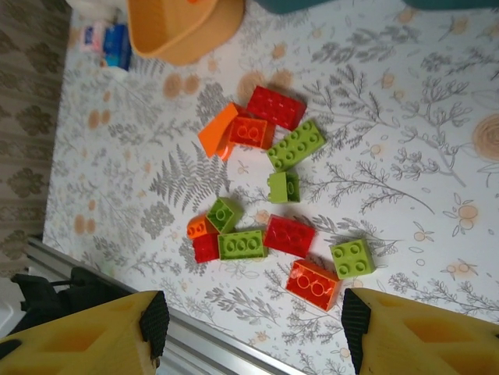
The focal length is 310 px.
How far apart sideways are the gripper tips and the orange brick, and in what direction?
6.1 cm right
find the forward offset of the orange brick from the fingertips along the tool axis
~16.0 cm
